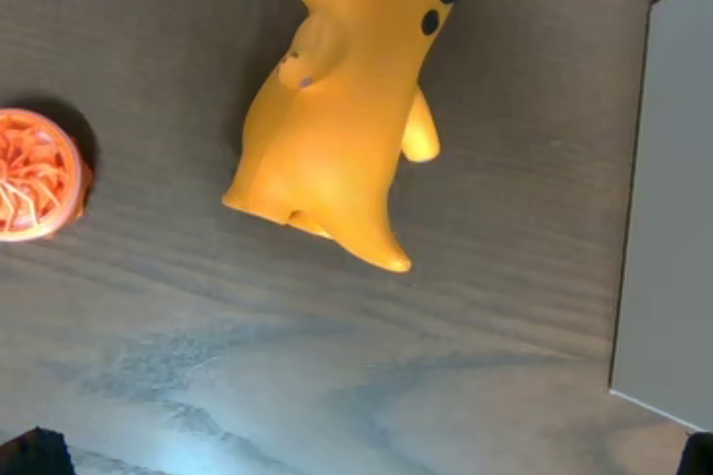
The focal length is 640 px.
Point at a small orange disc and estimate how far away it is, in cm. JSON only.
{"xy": [16, 175], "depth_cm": 24.5}
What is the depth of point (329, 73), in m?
0.218
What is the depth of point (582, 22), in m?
0.302
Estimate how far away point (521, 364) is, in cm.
29.6
